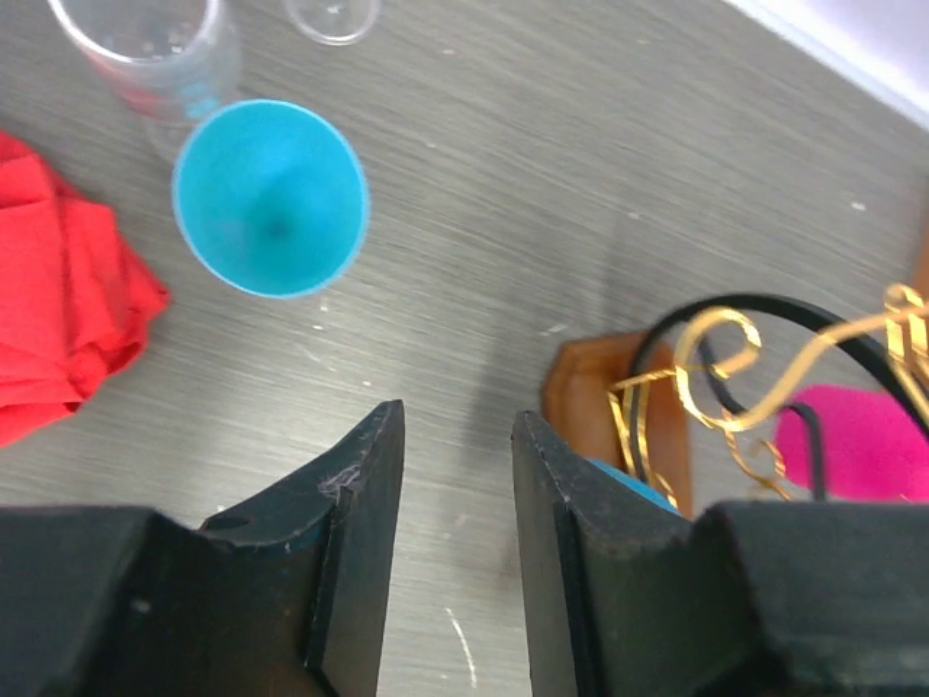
<question>9.1 cm forward along the gripper axis — would that still leave it short of the blue bowl @ x=269, y=188?
(A) Yes
(B) No</question>
<answer>A</answer>
<question>Left/right offset of the blue bowl @ x=269, y=188 with respect to the end effector?
(A) right by 11 cm
(B) left by 11 cm</question>
<answer>B</answer>
